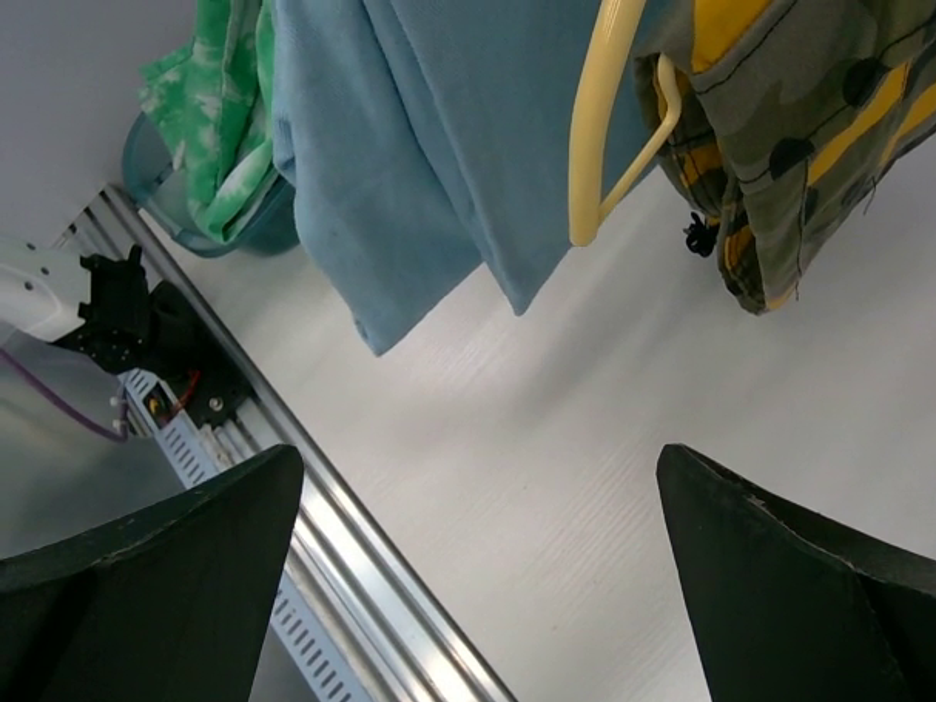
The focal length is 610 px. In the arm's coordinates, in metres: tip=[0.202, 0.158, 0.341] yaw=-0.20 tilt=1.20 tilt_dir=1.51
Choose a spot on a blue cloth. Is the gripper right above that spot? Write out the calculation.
Blue cloth: at (412, 176)
Where the gripper would land: (628, 529)
Gap right in the image ≈ -0.050 m
Gap up in the image ≈ 0.130 m
Image right, in the arm's axes = (cos(yaw), sin(yaw)) = (cos(-0.20), sin(-0.20)) = (0.980, -0.199)
Image up, in the arm's axes = (-sin(yaw), cos(yaw)) = (0.199, 0.980)
Move = gap right × image right + gap up × image up = -0.050 × (0.980, -0.199) + 0.130 × (0.199, 0.980) = (-0.023, 0.137) m
New position = tip + move = (0.202, 0.158) + (-0.023, 0.137) = (0.179, 0.295) m
Distance to move = √((-0.023)² + 0.137²) = 0.139 m
Lined up (within 0.02 m)? 0.139 ≥ 0.02, so no
